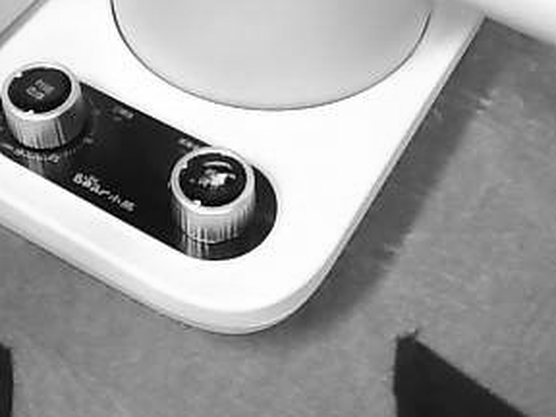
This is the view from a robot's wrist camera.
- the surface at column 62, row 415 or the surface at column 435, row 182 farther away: the surface at column 435, row 182
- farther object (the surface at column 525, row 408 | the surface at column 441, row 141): the surface at column 441, row 141
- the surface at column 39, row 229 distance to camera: 34.8 centimetres
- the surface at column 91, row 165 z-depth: 35.7 centimetres
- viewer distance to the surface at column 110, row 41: 39.8 centimetres
